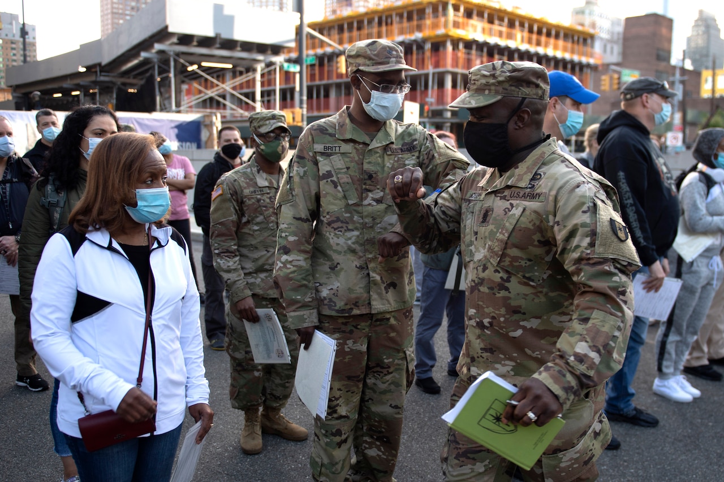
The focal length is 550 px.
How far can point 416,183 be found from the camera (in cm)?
204

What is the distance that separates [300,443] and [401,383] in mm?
1220

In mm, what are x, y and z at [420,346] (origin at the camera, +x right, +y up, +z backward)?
(495, -894, -4664)

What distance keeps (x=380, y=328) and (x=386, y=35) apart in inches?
1870

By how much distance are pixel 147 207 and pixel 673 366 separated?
4.40m

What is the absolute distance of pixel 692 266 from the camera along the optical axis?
461 cm

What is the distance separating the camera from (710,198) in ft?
15.1

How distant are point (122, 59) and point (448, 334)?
99.1ft

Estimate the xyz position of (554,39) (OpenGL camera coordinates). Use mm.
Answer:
(17936, 18808, -51562)

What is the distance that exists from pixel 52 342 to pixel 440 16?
153ft

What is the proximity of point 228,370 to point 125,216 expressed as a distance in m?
3.05

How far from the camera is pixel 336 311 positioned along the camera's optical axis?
8.64 ft

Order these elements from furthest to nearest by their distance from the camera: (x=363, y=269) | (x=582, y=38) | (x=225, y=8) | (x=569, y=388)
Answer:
(x=582, y=38) > (x=225, y=8) > (x=363, y=269) > (x=569, y=388)

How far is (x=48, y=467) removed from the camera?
3.26 meters

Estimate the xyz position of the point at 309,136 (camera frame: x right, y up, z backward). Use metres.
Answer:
(-0.26, 0.51, -2.71)

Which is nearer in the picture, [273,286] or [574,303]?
[574,303]

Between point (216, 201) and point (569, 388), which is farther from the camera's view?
point (216, 201)

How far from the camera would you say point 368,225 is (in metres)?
2.68

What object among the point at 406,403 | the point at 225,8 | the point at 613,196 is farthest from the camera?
the point at 225,8

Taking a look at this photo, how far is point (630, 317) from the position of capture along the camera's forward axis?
5.70 feet

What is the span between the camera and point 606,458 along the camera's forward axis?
355cm

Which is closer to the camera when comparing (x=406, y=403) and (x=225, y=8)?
(x=406, y=403)

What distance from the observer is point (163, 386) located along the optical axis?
1986mm
